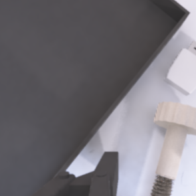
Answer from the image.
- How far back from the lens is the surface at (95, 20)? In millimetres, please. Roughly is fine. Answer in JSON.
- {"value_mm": 154}
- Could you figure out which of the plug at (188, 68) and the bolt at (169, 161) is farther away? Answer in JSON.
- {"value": "plug"}
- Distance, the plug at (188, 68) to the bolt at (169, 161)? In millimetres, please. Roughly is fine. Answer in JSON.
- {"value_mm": 59}
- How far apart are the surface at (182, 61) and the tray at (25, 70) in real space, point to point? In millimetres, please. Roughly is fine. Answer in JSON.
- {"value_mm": 94}
